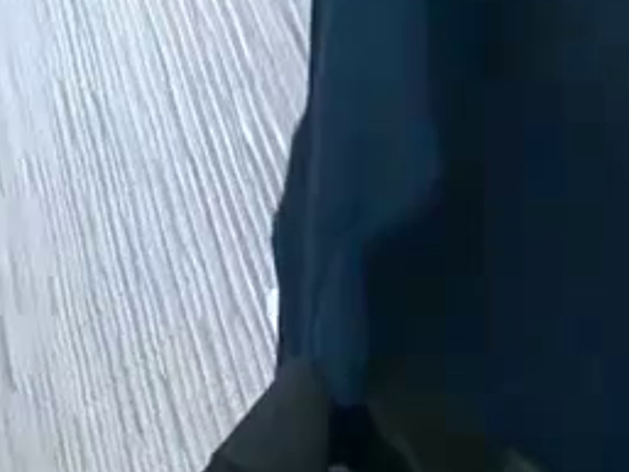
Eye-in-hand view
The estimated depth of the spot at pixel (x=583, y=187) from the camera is 6.2 inches.
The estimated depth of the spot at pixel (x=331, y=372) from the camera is 3.8 inches.
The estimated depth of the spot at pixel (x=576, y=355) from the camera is 6.0 inches.
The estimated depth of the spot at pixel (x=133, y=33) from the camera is 10.6 inches.
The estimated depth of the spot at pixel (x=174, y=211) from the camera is 9.4 inches.
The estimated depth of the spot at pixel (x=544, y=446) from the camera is 6.0 inches.
